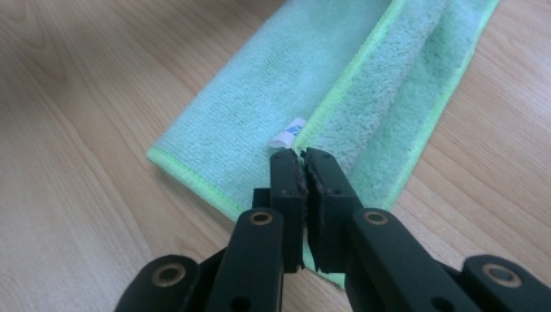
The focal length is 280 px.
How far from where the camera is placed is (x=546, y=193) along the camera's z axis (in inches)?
5.50

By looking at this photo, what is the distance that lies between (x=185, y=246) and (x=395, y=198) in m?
0.104

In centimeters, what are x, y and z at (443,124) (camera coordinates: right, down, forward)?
(9.5, -1.8, 15.9)

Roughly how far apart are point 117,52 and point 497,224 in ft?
0.811

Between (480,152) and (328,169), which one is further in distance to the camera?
(480,152)

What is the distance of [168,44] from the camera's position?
0.641ft

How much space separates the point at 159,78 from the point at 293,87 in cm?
8.8

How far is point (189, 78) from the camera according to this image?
0.181 metres

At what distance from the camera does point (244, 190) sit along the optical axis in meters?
0.126

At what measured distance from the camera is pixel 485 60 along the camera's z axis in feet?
0.582

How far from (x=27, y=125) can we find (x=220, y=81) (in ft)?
0.399

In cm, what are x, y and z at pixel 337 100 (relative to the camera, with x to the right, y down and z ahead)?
(2.6, -2.3, 12.0)

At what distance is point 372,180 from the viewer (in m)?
0.133

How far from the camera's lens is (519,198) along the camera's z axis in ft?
0.457

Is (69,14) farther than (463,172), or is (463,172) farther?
(69,14)

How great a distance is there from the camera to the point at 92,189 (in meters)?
0.152

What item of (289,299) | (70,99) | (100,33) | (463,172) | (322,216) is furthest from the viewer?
(100,33)
